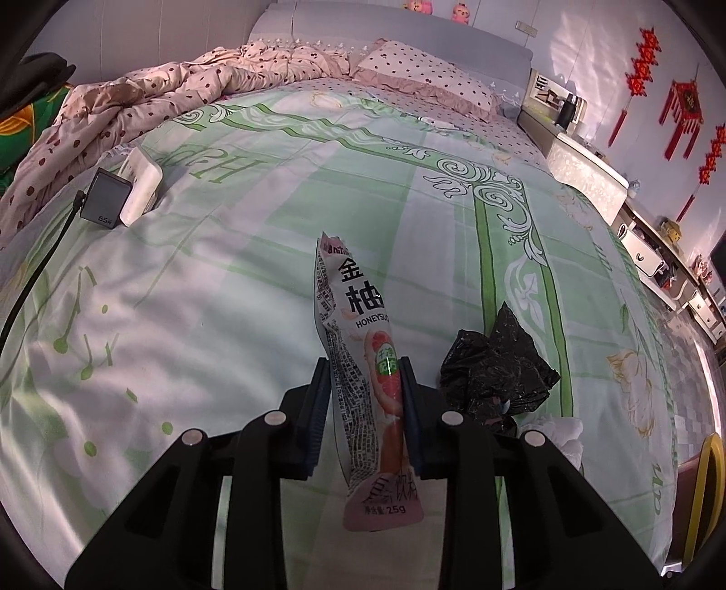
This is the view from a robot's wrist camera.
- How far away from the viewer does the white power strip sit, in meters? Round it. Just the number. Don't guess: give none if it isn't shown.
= 0.23
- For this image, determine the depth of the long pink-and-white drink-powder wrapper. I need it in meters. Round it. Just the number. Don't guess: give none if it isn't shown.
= 0.12
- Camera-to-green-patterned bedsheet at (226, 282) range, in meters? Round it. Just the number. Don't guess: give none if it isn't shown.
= 0.20
